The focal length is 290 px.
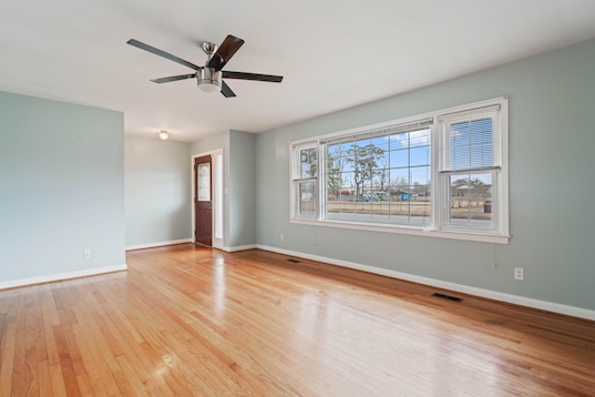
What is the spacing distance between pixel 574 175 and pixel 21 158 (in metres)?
6.45

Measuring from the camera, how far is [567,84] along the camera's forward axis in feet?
9.32

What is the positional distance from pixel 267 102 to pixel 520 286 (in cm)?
390

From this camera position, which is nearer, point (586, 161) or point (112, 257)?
point (586, 161)

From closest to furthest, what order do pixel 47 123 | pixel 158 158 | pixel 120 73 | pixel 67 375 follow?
1. pixel 67 375
2. pixel 120 73
3. pixel 47 123
4. pixel 158 158

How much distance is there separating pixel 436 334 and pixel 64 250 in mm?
4903

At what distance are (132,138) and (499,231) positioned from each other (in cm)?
709

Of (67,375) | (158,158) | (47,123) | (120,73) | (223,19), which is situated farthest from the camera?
(158,158)

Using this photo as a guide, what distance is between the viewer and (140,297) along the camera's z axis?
345cm

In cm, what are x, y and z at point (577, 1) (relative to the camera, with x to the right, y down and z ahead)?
(205, -144, 218)

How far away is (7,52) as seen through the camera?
9.37ft

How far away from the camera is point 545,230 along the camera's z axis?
2948 millimetres

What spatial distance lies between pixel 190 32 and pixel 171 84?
1.28 m

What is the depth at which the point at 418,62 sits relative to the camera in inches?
124

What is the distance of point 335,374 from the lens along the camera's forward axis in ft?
6.43

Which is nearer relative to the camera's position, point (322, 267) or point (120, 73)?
point (120, 73)

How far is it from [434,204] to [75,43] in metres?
4.19

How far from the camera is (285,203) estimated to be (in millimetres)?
5932

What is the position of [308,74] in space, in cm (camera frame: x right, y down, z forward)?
(13, -144, 346)

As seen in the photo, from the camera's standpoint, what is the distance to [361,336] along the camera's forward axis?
8.14ft

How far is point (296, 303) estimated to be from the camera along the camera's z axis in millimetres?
3242

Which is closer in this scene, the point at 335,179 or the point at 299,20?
the point at 299,20

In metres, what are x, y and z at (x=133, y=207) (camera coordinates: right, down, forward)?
(-3.71, 0.22, 6.65)
